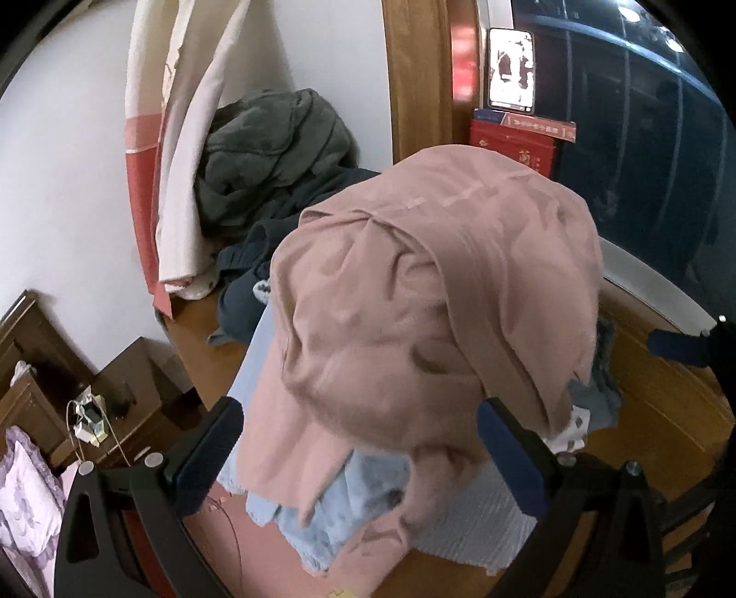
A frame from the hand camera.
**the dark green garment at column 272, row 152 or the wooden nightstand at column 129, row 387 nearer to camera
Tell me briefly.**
The dark green garment, by the look of it.

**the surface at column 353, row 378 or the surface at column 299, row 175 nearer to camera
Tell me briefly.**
The surface at column 353, row 378, by the look of it.

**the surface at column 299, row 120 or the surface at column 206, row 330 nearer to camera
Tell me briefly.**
The surface at column 299, row 120, by the look of it.

